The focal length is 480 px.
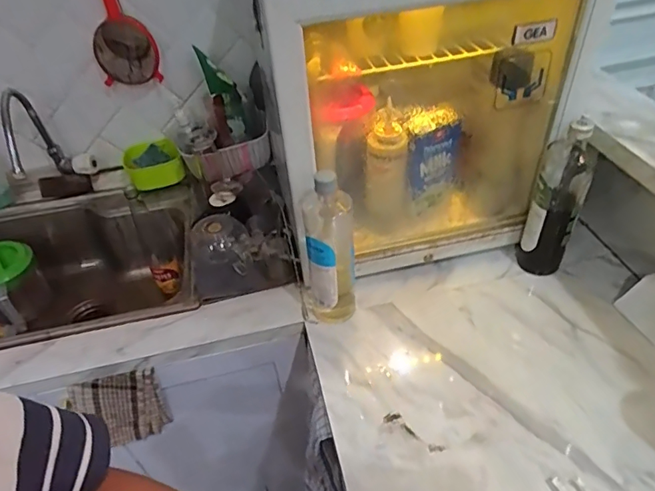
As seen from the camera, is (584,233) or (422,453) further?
(584,233)

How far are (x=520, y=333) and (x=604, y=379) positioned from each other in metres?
0.13

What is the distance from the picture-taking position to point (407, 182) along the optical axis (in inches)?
31.51

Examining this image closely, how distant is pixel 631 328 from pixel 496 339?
20.1cm

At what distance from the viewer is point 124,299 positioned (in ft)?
3.81

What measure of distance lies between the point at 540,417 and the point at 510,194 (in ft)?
1.23

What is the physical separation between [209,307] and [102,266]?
18.97 inches

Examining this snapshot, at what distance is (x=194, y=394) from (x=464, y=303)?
50.4 centimetres

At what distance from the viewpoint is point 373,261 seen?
2.697ft

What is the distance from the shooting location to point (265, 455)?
1.04 m

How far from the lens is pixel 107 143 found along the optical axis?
1135 millimetres

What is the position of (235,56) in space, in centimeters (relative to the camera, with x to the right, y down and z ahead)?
(-21.2, -43.6, 110.4)

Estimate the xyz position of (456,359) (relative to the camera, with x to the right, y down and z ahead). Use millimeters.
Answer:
(195, 172, 723)

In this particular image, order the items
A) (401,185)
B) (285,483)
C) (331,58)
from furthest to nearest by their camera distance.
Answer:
(285,483) → (401,185) → (331,58)

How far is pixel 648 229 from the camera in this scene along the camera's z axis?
30.25 inches

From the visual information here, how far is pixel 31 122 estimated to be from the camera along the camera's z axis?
1066mm

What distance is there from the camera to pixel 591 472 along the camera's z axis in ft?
1.95

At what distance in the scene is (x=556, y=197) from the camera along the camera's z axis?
74.6 centimetres

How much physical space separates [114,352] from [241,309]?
215 mm

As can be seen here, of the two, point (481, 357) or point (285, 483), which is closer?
point (481, 357)

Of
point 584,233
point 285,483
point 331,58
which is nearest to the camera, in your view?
point 331,58

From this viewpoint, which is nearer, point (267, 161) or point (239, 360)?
point (239, 360)

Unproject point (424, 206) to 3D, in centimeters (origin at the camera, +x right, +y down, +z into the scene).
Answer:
(16.9, -6.8, 83.7)
